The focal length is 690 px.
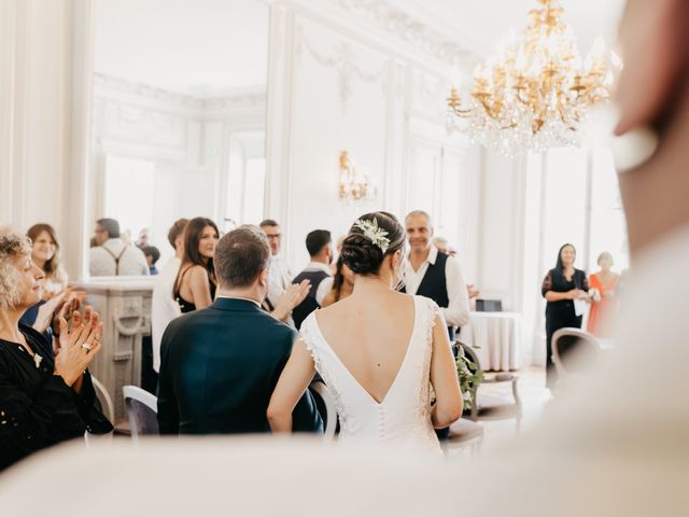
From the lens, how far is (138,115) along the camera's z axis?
5.80 m

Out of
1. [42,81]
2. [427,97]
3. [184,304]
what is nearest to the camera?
[184,304]

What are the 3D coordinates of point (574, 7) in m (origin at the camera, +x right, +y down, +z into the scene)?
(2.97, -3.25, 8.94)

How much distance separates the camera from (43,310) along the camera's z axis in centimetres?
307

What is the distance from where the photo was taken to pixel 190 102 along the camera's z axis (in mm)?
6383

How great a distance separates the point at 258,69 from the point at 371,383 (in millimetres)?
5332

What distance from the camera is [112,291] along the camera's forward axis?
5.20 m

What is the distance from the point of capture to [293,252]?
7.33 metres

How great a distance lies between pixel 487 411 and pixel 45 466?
4969 mm

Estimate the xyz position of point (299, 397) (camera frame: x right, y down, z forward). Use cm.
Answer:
(-15, 46, 228)

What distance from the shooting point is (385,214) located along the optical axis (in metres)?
2.55

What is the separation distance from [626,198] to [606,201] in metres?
10.8

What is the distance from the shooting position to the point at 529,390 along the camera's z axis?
28.6 ft

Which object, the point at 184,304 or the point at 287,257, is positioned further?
the point at 287,257

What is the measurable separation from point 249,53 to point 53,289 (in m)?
3.50

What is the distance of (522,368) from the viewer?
10.5m

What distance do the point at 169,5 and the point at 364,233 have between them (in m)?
4.61

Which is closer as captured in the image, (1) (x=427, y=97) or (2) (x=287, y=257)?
(2) (x=287, y=257)

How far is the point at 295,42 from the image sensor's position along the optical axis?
24.3 ft

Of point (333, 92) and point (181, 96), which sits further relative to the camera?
point (333, 92)

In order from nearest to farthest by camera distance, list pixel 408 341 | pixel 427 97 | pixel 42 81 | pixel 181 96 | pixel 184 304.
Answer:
1. pixel 408 341
2. pixel 184 304
3. pixel 42 81
4. pixel 181 96
5. pixel 427 97

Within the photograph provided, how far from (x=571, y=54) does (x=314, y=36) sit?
2.95 meters

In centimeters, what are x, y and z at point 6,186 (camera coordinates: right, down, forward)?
(-238, -50, 486)
